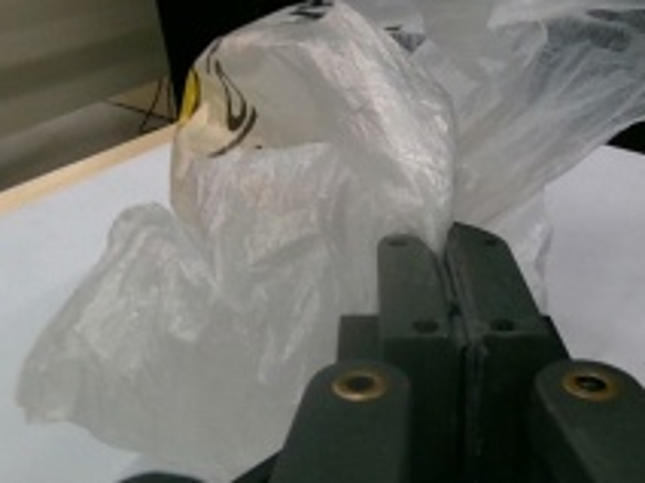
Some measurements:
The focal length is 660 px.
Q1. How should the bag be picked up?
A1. Pinch a bunched-up fold between the jaws and lift slowly, so it doesn't slip or tear.

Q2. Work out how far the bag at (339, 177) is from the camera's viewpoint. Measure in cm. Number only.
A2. 12.9

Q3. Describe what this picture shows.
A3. A dark gripper with its jaws together is in front of a crumpled, clear plastic bag with some dark and yellow printing, on a white surface with a wooden edge.

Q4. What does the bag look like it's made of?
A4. It looks like thin, see-through plastic.

